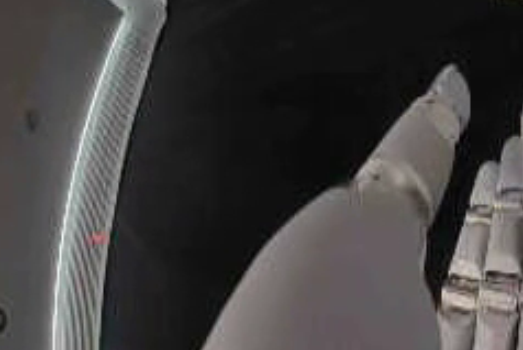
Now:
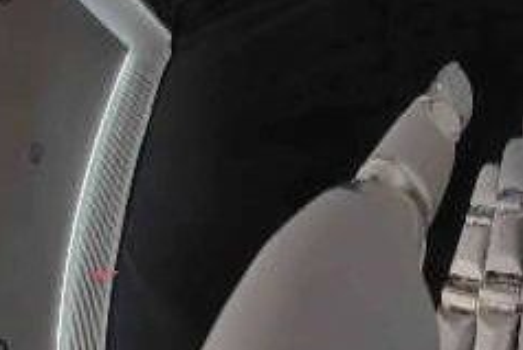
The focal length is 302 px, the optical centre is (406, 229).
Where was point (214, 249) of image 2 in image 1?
[210, 209]
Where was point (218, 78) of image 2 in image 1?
[215, 40]
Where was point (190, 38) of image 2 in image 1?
[186, 0]
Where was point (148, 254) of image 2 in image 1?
[145, 216]
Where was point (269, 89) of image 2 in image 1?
[266, 51]
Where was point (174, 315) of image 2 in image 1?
[171, 275]
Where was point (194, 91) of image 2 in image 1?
[190, 54]
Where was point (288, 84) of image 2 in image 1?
[285, 46]
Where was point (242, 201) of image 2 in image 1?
[239, 161]
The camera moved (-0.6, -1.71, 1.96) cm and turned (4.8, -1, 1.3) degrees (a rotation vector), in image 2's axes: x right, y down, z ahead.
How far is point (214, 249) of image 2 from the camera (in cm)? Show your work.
In image 1: (210, 209)
Lens distortion: too large to triangulate
Depth ≈ 80.1 cm
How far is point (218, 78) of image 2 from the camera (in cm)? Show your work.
In image 1: (215, 40)
Lens distortion: too large to triangulate
Depth ≈ 107.2 cm
